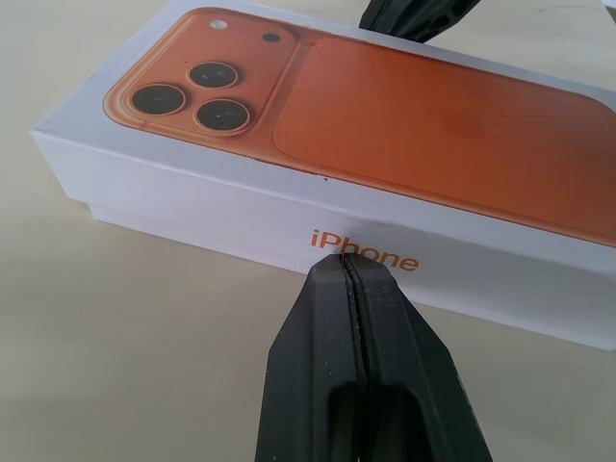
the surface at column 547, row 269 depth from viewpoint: 9.1 cm
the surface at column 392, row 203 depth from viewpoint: 9.0 cm
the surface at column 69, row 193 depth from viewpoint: 11.2 cm
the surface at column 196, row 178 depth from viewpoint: 9.1 cm
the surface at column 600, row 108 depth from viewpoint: 13.4 cm
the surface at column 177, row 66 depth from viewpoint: 11.4 cm
